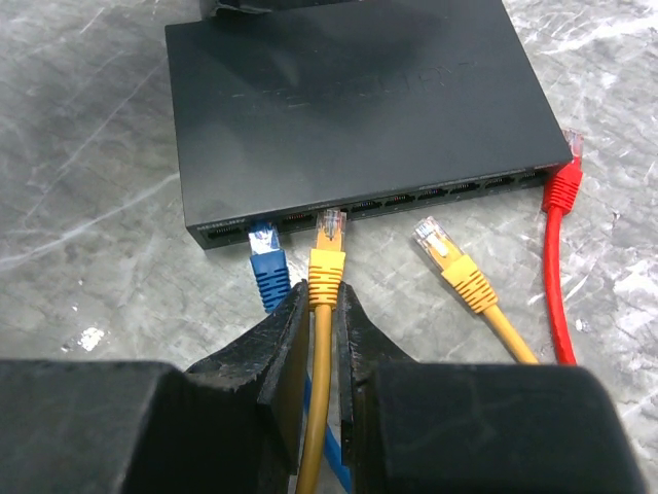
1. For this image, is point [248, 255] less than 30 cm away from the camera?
yes
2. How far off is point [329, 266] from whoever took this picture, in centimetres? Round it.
Somewhere near 15 cm.
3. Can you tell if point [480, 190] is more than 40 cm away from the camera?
no
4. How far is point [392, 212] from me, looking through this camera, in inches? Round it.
I'd estimate 7 in.
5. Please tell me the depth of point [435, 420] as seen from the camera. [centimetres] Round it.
Depth: 3 cm.
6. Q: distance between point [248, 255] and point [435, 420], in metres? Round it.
They're about 0.15 m apart.
